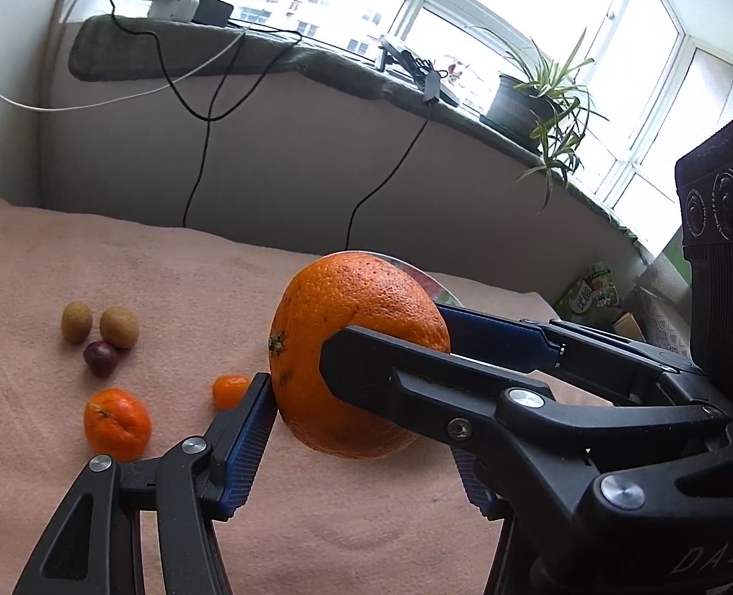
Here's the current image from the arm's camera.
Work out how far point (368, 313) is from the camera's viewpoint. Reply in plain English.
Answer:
Roughly 90 millimetres from the viewpoint.
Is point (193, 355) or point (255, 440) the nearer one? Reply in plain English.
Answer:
That's point (255, 440).
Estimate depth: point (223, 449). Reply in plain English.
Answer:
73 millimetres.
